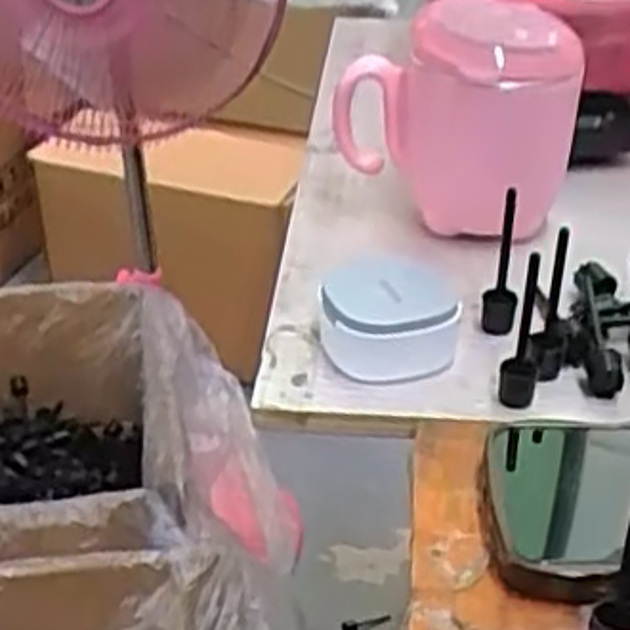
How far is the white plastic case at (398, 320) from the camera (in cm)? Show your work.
Edges: (318, 318), (461, 318)
True size ≈ 5.9 cm
Size in pixels = 461 - 318 = 143 px
Focal length ≈ 1120 px
Distance from the camera = focal length × true size / size in pixels = 1120 × 5.9 / 143 = 46.2 cm
